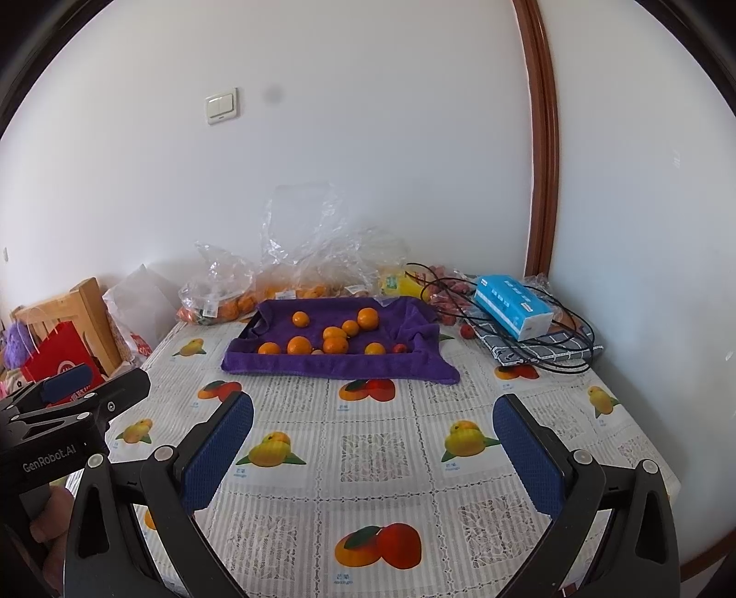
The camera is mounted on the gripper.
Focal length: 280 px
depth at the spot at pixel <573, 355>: 42.7 cm
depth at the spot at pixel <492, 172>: 61.3 cm
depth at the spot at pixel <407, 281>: 63.5 cm
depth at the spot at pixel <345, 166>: 60.2 cm
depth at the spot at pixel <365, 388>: 41.4 cm
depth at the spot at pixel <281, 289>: 63.1 cm
